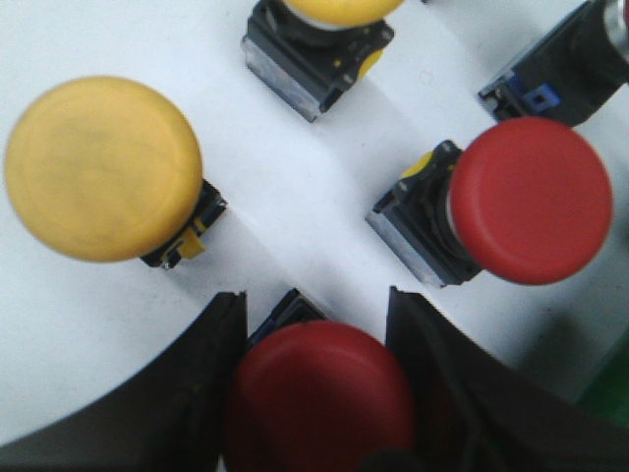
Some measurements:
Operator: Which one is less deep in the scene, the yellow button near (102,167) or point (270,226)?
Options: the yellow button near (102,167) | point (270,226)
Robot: the yellow button near (102,167)
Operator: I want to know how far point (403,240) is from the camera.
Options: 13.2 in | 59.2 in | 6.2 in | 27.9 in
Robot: 6.2 in
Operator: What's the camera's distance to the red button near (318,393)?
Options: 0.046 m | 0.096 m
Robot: 0.096 m
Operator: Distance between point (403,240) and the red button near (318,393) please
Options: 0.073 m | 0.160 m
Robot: 0.073 m
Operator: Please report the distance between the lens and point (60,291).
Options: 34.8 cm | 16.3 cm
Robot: 16.3 cm
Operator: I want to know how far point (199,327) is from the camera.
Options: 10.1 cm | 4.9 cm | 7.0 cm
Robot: 10.1 cm
